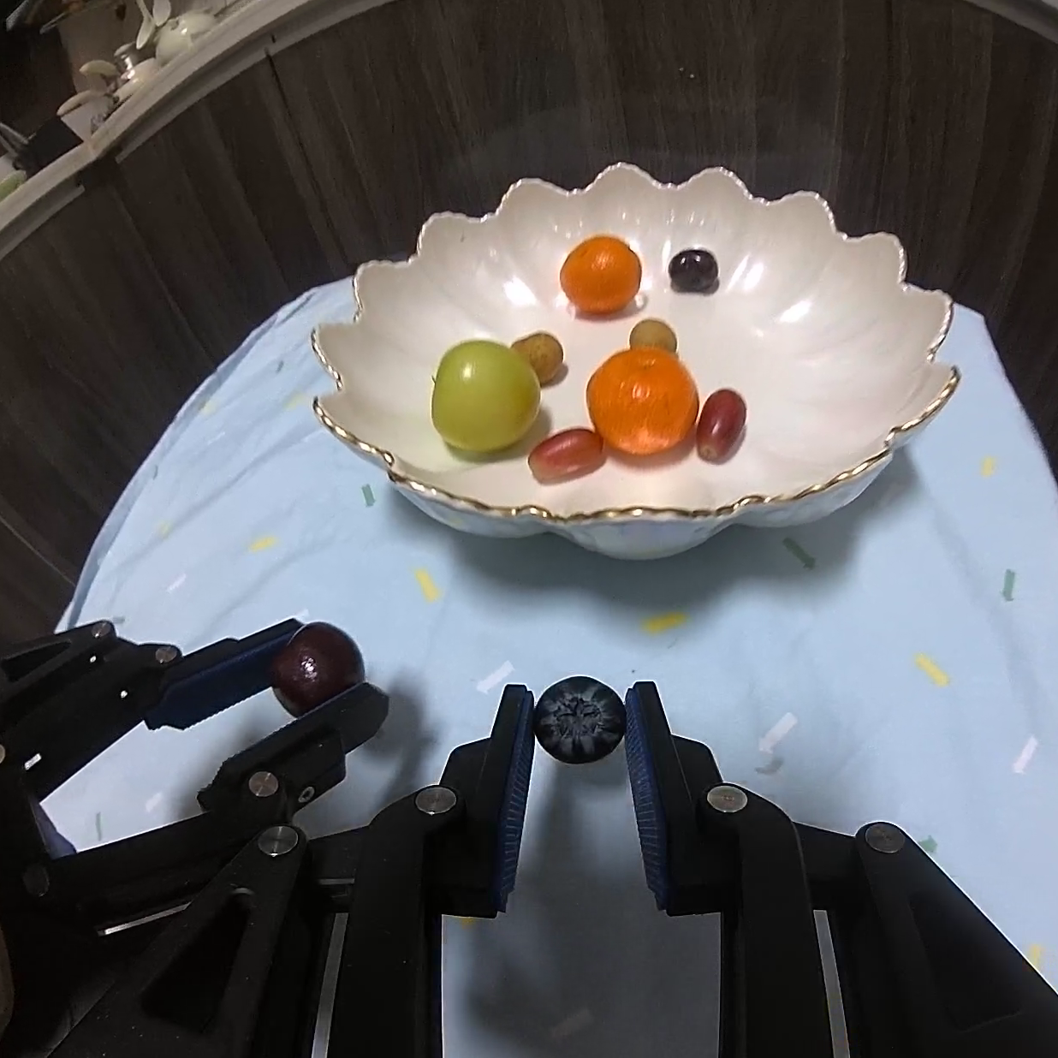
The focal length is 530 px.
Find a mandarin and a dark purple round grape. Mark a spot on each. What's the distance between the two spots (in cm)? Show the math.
Mandarin: pixel (644, 395), depth ~ 19.2 cm
Dark purple round grape: pixel (577, 719), depth ~ 11.5 cm
Gap across the image ~ 10.1 cm
Depth gap = 19.2 - 11.5 = 7.7 cm
Total distance = sqrt(gap across the image**2 + depth gap**2) = sqrt(10.1**2 + 7.7**2) = 12.7 cm
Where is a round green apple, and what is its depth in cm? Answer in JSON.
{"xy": [486, 395], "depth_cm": 19.5}
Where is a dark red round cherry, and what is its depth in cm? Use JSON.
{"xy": [320, 661], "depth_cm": 12.9}
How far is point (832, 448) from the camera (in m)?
0.186
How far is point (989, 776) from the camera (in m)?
0.125
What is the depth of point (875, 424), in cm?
17.0
